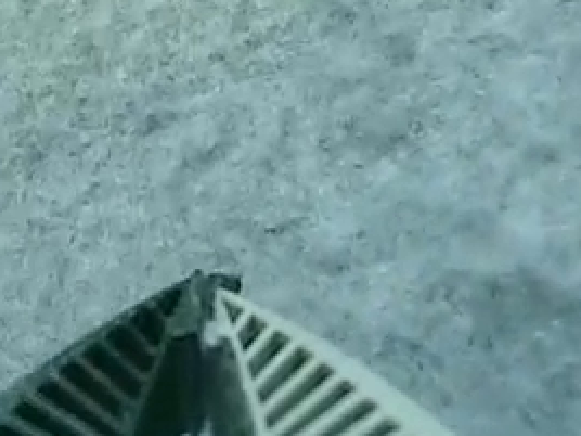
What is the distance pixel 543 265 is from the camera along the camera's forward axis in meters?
0.183

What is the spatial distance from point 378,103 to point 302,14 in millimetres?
30

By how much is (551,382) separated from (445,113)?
0.183ft

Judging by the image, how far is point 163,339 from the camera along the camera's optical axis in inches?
4.76

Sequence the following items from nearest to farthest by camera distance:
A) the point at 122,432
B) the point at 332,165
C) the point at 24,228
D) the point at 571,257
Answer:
the point at 122,432 → the point at 571,257 → the point at 332,165 → the point at 24,228

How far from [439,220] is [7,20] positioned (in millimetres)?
126

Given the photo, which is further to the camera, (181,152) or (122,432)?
(181,152)

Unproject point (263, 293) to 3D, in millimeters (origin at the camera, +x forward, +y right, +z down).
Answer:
(199, -6, 15)

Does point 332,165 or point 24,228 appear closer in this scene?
point 332,165

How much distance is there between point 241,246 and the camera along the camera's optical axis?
20.4 centimetres

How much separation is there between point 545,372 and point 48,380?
10.1cm

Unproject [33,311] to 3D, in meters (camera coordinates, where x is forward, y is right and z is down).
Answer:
(0.217, -0.057, 0.021)

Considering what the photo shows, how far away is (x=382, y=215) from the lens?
7.71 inches

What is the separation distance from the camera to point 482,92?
196 millimetres

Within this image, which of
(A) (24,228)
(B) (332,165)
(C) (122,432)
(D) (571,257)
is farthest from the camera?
(A) (24,228)

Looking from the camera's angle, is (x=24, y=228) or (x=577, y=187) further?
(x=24, y=228)

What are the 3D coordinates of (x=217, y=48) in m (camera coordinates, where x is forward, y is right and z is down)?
(0.222, -0.017, -0.039)

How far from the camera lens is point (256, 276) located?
201mm

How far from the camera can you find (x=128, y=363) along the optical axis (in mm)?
112

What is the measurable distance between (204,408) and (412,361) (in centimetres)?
6.9

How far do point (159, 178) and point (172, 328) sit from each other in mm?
97

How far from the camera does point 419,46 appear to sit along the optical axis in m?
0.204

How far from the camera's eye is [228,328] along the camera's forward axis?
12.3cm
